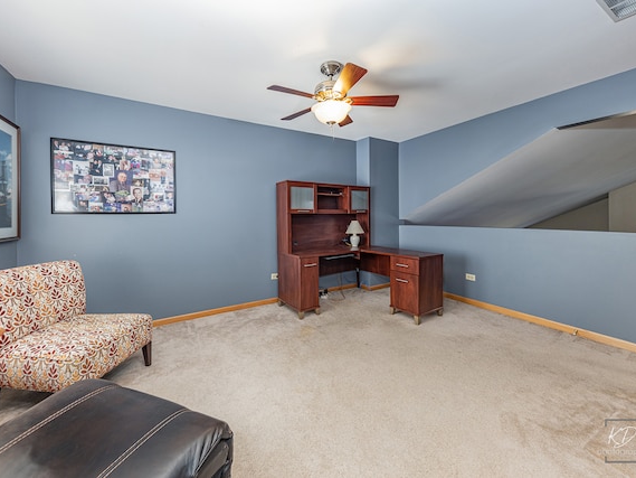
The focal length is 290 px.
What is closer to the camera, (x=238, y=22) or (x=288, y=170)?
(x=238, y=22)

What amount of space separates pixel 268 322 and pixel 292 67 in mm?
2626

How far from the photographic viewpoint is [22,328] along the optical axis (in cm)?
193

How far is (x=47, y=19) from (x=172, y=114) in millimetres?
1458

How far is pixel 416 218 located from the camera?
5.06m

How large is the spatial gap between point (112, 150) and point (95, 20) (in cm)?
142

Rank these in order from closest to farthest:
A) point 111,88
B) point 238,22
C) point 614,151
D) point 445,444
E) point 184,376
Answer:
1. point 445,444
2. point 238,22
3. point 184,376
4. point 111,88
5. point 614,151

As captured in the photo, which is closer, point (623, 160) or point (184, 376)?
point (184, 376)

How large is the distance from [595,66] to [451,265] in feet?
8.50

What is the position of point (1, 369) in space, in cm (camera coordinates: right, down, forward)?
(-190, 78, 173)

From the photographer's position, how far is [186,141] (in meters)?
3.43

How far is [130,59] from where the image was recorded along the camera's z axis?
235 centimetres

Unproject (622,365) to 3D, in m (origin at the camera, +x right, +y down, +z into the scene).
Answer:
(2.47, 1.03, 2.34)

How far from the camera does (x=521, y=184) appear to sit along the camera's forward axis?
419cm

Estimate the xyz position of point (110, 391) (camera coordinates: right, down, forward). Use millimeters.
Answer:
(-931, 680, 1293)

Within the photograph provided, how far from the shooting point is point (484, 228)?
3.84 m

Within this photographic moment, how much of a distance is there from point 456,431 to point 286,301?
2.49 metres

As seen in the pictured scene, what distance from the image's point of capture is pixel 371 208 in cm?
470

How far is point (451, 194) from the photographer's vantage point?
14.1 ft

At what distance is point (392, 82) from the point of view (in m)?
2.74

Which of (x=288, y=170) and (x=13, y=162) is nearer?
(x=13, y=162)

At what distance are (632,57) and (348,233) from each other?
3.22m

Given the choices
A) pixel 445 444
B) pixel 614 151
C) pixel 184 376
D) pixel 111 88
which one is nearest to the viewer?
pixel 445 444
